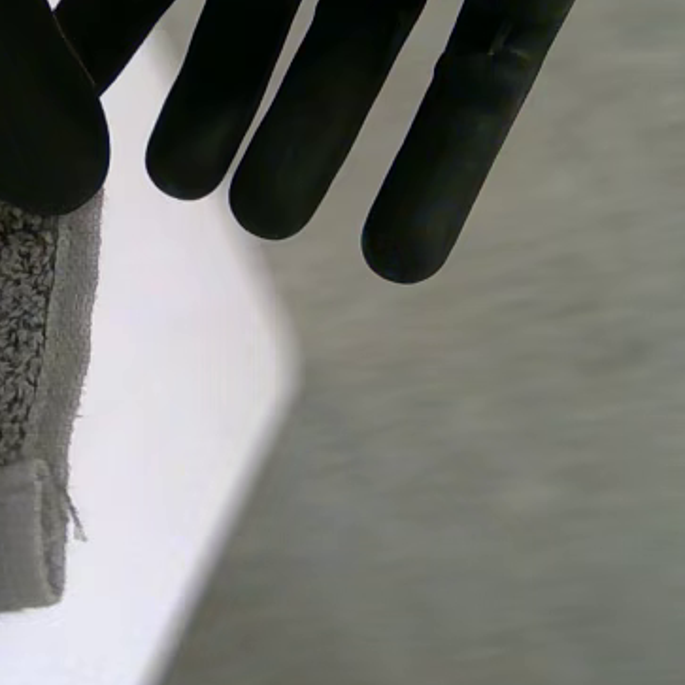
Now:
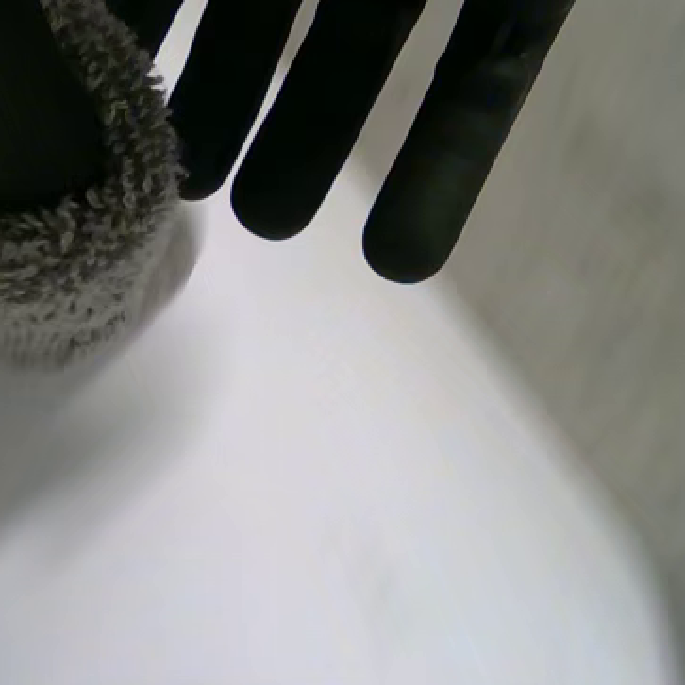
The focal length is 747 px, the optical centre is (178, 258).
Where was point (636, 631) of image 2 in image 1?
[247, 393]
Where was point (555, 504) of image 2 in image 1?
[210, 286]
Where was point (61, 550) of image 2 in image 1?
out of view
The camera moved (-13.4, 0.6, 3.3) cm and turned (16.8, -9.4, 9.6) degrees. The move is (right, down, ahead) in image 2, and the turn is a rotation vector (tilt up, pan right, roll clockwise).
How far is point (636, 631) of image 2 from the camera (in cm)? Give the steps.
In image 1: (247, 393)
Lens distortion: too large to triangulate
Estimated depth ≈ 51.7 cm
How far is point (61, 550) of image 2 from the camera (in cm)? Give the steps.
In image 1: out of view, so can't triangulate
Estimated depth ≈ 19.3 cm
